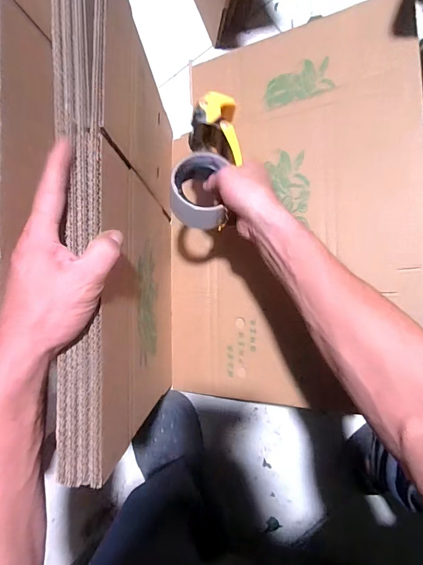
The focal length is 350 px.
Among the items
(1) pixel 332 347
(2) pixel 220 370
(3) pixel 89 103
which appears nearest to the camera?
(3) pixel 89 103

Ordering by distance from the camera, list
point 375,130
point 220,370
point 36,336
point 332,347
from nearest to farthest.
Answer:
point 36,336 → point 332,347 → point 375,130 → point 220,370

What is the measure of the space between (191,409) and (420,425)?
0.396m

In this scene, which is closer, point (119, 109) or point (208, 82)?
point (119, 109)

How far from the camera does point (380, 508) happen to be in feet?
1.956

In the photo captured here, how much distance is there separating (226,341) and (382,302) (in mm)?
302

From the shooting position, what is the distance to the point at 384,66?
0.502m

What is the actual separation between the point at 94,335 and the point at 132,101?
0.256m

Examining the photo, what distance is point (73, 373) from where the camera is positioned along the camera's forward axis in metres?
0.282

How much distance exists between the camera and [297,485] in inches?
24.16

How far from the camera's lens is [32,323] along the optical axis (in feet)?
0.816

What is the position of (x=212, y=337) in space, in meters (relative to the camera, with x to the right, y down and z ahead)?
(0.001, 0.091, 0.584)

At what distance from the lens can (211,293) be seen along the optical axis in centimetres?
58.9

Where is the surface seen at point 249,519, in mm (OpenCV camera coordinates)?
(67, 414, 616)

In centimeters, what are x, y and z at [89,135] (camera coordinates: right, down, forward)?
(-10.1, -12.1, 29.1)

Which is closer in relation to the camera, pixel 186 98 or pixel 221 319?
pixel 221 319

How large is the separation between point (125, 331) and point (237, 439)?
1.256 feet

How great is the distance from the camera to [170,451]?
22.62 inches

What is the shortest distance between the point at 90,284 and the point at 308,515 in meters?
0.588

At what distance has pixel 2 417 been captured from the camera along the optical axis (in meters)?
0.247

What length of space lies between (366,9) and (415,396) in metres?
0.575

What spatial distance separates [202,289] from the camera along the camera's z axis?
59.6cm

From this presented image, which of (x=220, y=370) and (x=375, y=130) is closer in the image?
(x=375, y=130)
